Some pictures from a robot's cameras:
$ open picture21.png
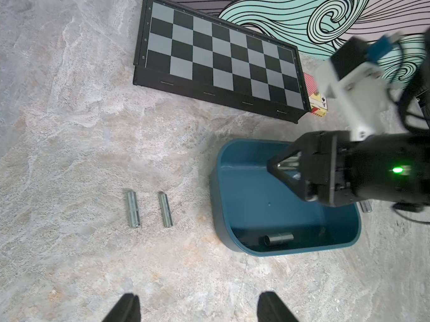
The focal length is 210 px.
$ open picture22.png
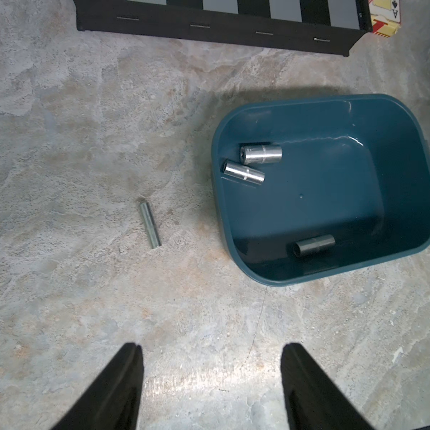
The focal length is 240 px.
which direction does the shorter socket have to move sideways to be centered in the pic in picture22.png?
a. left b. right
a.
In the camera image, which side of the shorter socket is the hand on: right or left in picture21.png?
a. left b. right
b.
